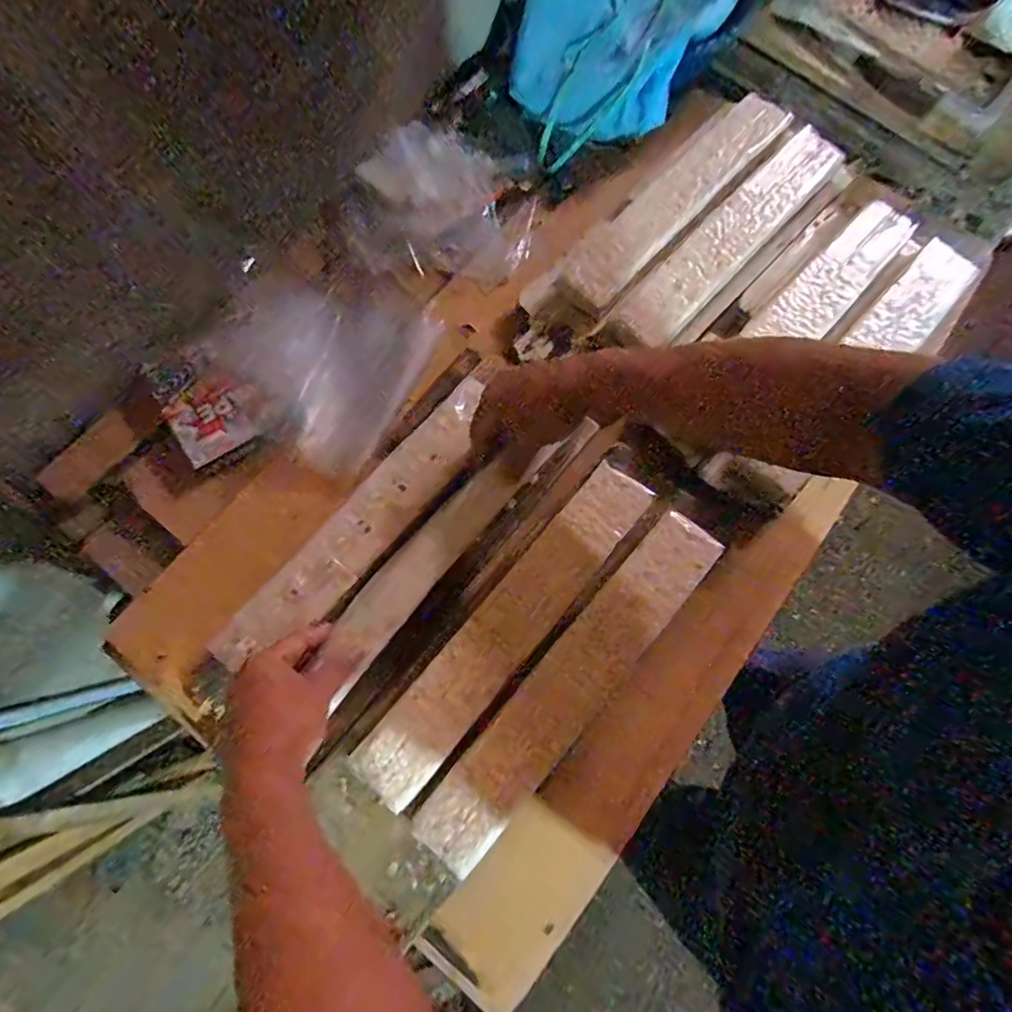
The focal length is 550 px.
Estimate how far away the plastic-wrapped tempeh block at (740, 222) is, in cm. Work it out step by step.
Endpoints: (826, 140), (632, 336)
Physical size ≈ 32.1 cm
Size in the image = √((826 − 632)² + (336 − 140)²) = 276 px
Distance = focal length × physical size / size in the image = 550 × 32.1 / 276 = 64.0 cm
